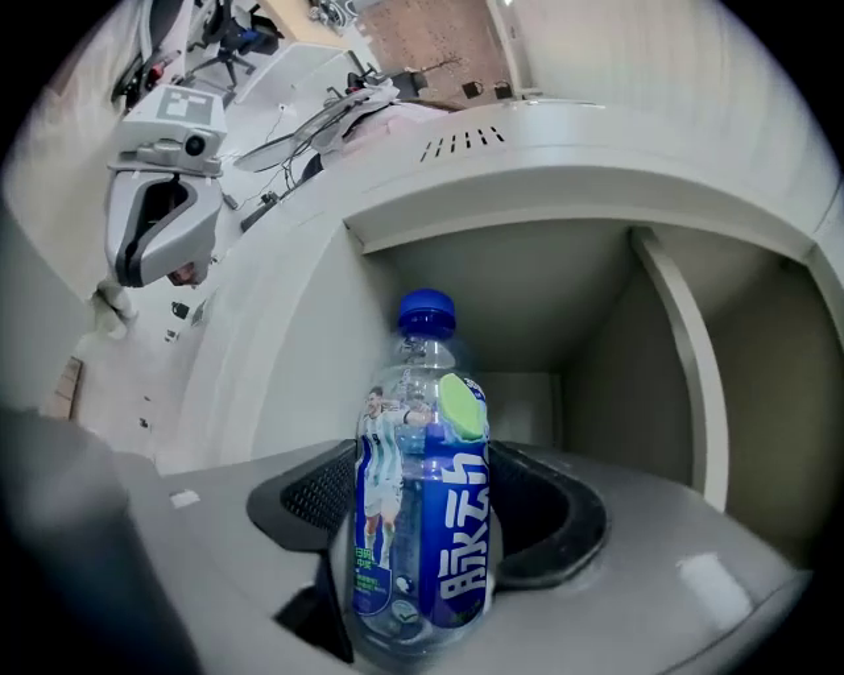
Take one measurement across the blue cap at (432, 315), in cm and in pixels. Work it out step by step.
Physical size ≈ 3.6 cm
Endpoints: (398, 315), (454, 315)
Apparent size = 454 - 398 = 56 px
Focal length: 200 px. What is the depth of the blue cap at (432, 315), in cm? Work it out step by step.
Distance = focal length × physical size / apparent size = 200 × 3.6 / 56 = 12.9 cm
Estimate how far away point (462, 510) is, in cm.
7.5
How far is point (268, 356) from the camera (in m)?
0.073
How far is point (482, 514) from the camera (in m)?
0.078
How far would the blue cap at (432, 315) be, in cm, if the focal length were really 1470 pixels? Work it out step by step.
Distance = focal length × physical size / apparent size = 1470 × 3.6 / 56 = 94.5 cm
